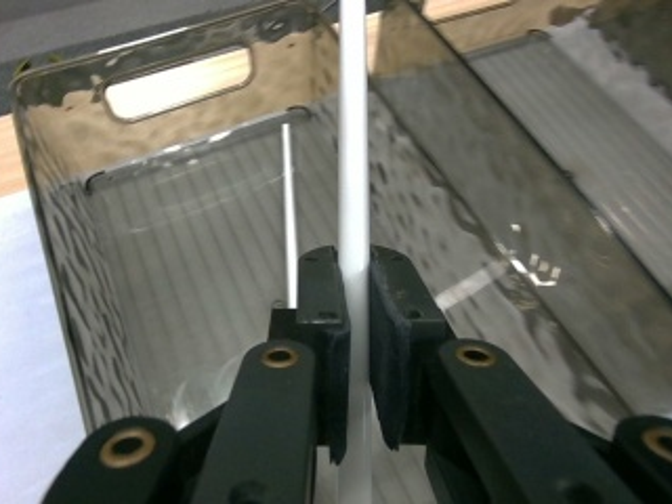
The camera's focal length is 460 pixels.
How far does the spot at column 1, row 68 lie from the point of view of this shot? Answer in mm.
Depth: 1210 mm.
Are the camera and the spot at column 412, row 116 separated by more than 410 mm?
nope
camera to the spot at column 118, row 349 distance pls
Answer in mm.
201 mm from the camera.
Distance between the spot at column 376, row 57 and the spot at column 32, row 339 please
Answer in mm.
Around 260 mm, point to point.
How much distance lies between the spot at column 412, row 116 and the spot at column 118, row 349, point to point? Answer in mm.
It comes to 211 mm.
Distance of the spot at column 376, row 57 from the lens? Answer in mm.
300 mm, roughly.
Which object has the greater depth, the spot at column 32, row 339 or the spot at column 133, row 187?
Probably the spot at column 133, row 187.
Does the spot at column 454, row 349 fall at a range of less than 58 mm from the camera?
nope
